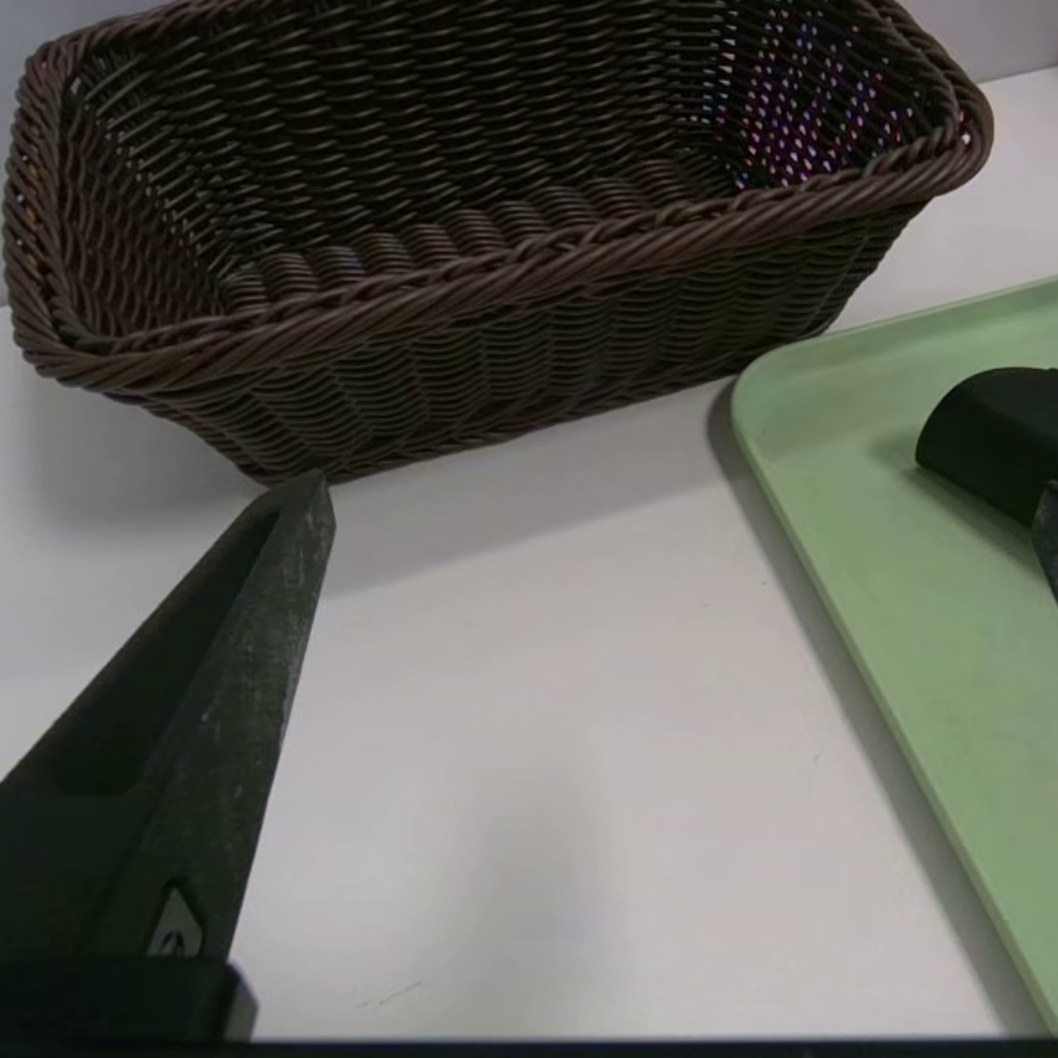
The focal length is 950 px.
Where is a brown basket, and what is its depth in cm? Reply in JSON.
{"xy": [409, 225], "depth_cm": 42.6}
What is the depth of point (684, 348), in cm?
34.0
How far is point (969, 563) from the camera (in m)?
0.307
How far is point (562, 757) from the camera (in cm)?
27.8
